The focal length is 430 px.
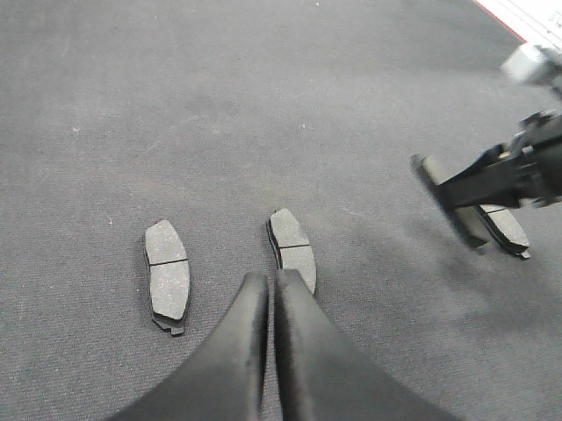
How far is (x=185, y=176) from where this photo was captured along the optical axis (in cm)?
47.0

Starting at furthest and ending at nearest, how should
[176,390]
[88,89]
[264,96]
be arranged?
[264,96] > [88,89] > [176,390]

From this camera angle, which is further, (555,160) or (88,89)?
(88,89)

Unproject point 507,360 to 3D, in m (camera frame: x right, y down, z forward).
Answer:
(0.214, 0.152, 0.392)

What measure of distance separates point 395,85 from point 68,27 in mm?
506

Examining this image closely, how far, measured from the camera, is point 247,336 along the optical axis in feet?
0.285

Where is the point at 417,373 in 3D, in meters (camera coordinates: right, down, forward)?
(0.124, 0.153, 0.366)

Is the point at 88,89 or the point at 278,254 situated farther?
the point at 88,89

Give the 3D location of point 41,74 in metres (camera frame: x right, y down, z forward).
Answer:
(-0.285, -0.145, 0.544)

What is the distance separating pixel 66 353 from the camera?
32.2 centimetres

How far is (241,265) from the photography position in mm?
405

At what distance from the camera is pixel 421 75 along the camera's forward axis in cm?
74.6

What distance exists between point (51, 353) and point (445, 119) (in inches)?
23.29

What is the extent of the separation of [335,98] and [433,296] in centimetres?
32.8

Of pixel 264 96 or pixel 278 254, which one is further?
pixel 264 96

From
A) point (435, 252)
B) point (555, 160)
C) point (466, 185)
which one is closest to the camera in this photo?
point (555, 160)

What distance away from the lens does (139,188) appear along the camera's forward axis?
1.459 ft

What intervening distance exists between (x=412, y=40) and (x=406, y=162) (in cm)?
39.0

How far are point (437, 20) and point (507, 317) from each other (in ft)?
2.383

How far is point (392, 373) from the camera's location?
0.361 m

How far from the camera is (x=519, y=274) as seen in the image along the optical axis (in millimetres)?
465

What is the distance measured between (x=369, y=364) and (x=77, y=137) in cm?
47.4

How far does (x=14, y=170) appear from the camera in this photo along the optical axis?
1.409 feet
